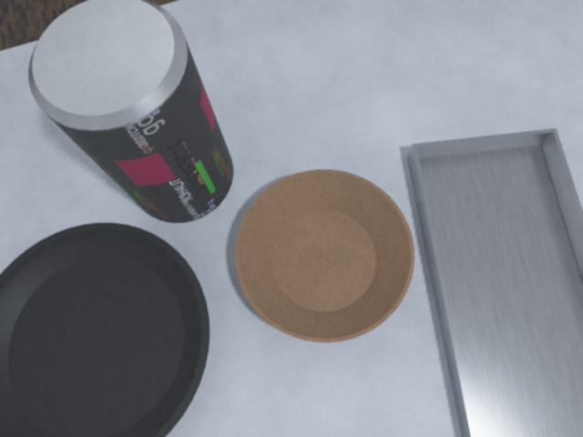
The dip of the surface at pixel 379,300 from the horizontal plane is 48 deg.
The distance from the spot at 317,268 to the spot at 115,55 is 15.3 cm.
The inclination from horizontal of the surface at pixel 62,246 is 43 deg.
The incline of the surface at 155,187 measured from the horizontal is 90 deg.
